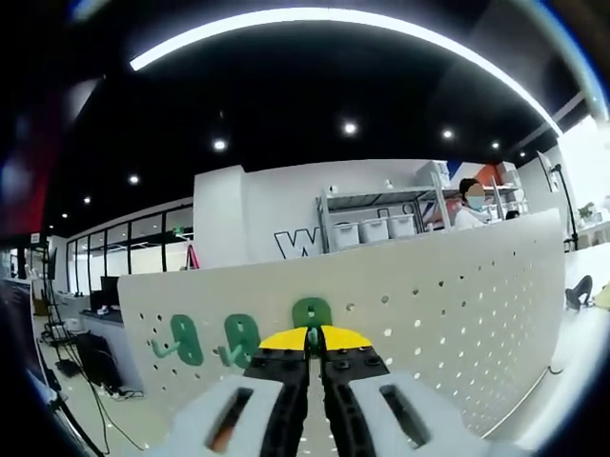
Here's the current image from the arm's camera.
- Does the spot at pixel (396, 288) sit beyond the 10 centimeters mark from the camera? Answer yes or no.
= Yes.
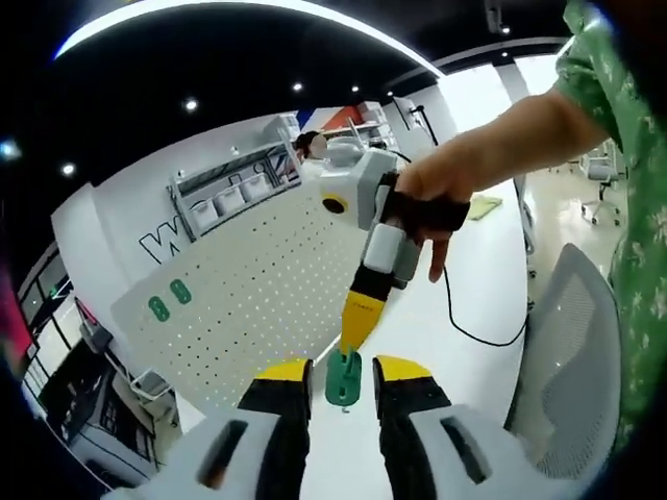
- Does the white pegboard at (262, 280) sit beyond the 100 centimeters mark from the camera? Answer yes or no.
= No.
